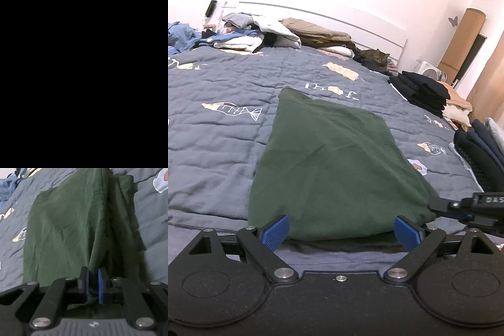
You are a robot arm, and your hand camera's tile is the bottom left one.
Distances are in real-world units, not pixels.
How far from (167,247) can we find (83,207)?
0.15 metres

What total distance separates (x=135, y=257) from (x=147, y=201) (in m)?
0.10

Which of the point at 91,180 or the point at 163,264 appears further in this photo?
the point at 91,180

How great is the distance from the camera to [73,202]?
1.005ft

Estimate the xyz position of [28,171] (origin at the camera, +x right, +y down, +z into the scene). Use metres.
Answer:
(-0.371, -0.511, 1.020)

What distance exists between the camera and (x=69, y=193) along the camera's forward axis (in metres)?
0.33

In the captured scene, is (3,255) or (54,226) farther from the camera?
(3,255)

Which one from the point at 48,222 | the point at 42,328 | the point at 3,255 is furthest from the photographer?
the point at 3,255

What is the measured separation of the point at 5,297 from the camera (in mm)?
75

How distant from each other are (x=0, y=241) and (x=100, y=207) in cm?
56.7

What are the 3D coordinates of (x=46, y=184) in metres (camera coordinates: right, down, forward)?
(-0.150, -0.257, 0.637)

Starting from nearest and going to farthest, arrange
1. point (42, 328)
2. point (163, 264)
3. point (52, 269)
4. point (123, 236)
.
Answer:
1. point (42, 328)
2. point (163, 264)
3. point (123, 236)
4. point (52, 269)

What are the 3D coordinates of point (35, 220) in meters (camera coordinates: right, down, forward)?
(-0.106, -0.065, 0.364)

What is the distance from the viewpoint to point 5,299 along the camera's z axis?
2.94 inches

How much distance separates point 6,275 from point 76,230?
1.014ft

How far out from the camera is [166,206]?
0.719 ft

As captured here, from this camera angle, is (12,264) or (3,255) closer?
(12,264)

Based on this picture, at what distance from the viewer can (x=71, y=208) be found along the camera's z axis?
300mm

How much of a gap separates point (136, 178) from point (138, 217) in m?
0.10

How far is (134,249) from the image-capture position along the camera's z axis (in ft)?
0.71

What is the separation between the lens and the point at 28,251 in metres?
0.34

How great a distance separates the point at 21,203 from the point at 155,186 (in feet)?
2.03

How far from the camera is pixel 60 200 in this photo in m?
0.34
